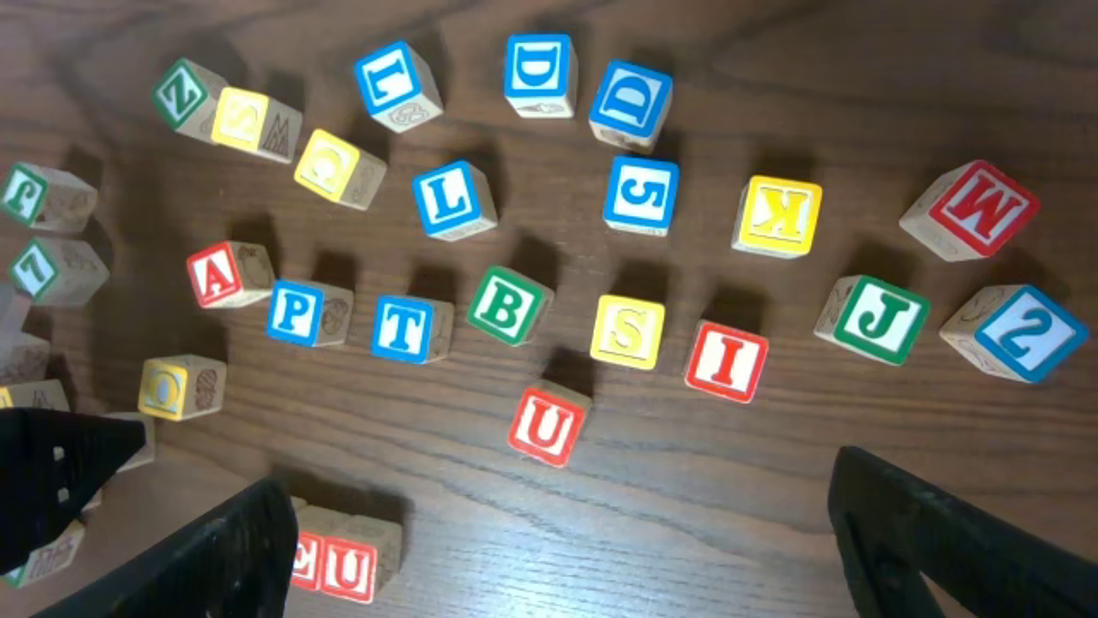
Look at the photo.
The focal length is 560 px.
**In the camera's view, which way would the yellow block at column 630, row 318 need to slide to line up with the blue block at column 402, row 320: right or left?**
Left

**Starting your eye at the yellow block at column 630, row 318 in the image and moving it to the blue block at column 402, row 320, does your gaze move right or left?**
Left

